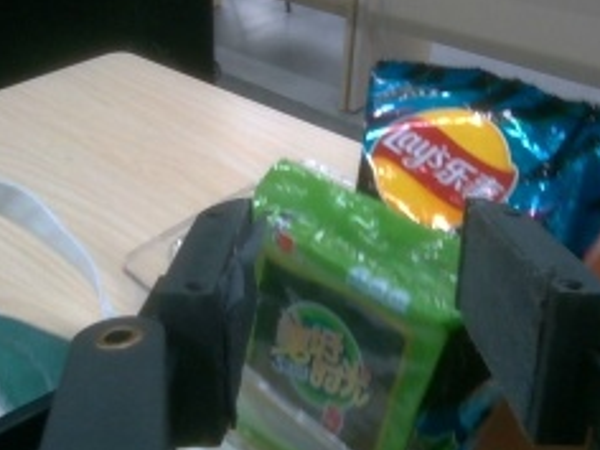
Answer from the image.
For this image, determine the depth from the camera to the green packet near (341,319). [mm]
235mm
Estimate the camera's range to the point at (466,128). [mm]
236mm
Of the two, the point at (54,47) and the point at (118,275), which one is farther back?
The point at (54,47)
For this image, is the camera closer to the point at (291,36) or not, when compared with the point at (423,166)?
No
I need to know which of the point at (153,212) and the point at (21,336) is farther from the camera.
The point at (153,212)
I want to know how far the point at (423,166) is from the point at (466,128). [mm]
25mm
